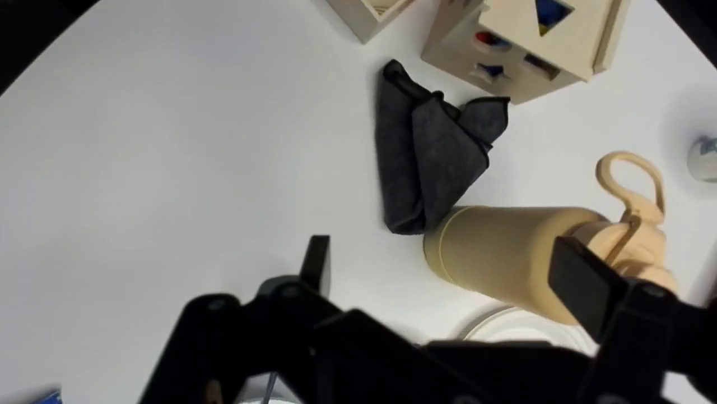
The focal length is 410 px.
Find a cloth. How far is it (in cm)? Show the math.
Pixel: (437, 138)
Edge pixels: (399, 233), (443, 100)
Apparent size = sqrt((443 - 399)^2 + (233 - 100)^2) = 140 px
True size ≈ 15.6 cm
Depth = focal length * true size / apparent size = 410 * 15.6 / 140 = 45.7 cm
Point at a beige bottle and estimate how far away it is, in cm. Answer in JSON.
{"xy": [489, 246], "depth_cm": 35.0}
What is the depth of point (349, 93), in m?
0.46
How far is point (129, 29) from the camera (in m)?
0.41
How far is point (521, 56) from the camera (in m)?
0.41
